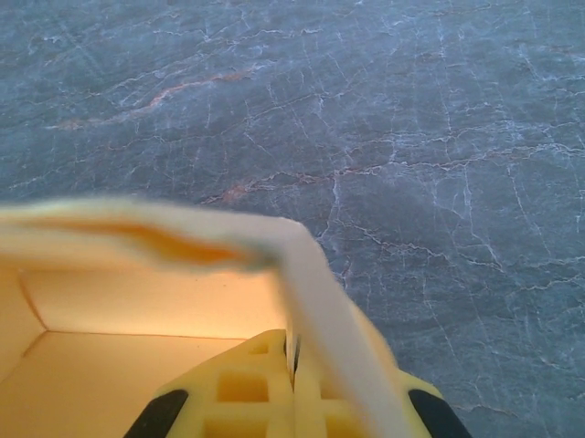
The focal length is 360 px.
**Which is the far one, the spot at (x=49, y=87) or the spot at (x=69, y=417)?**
Farther: the spot at (x=49, y=87)

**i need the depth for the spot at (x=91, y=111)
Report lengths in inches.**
Close to 11.1 inches.

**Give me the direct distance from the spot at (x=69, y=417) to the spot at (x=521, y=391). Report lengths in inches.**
I'd say 7.8 inches.

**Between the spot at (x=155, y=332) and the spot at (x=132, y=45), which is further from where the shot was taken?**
My answer is the spot at (x=132, y=45).

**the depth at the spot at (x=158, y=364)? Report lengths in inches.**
Somewhere near 6.7 inches.

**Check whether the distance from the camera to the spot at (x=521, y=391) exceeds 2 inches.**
Yes

